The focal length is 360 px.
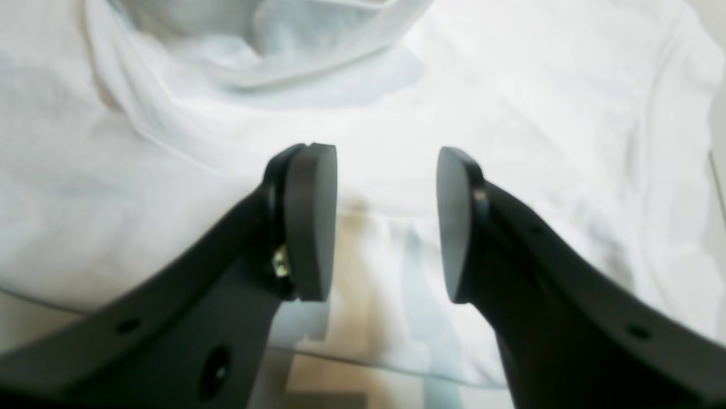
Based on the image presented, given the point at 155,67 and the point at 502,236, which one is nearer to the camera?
the point at 502,236

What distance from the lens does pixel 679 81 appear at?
195mm

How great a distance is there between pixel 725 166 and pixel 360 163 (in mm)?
194

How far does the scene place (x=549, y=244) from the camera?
2.88 inches

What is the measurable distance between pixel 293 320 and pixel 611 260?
0.15 metres

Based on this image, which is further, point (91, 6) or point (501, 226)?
point (91, 6)

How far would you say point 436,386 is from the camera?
6.11 inches

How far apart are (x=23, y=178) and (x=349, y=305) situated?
0.589 feet

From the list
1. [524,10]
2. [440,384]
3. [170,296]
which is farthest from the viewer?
[524,10]

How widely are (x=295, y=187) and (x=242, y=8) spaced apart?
0.557 feet

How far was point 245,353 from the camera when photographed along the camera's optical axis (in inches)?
3.26

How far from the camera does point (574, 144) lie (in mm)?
185

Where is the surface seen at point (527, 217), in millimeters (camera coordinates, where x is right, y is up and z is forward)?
(38, -3, 81)

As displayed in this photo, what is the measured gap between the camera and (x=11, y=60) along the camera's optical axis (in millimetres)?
213

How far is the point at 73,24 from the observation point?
0.22 meters

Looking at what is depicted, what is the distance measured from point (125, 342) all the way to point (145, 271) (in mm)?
138

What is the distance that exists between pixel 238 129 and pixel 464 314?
0.484 ft

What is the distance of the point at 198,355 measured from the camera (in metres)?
0.07

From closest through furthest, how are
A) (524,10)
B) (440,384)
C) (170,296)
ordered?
1. (170,296)
2. (440,384)
3. (524,10)

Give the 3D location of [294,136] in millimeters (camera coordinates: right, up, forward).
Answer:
(-36, 36, 193)

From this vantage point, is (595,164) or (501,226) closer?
(501,226)

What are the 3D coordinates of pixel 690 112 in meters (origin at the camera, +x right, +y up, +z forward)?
(0.183, 0.051, 0.189)

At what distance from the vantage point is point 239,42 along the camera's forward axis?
21.1 centimetres
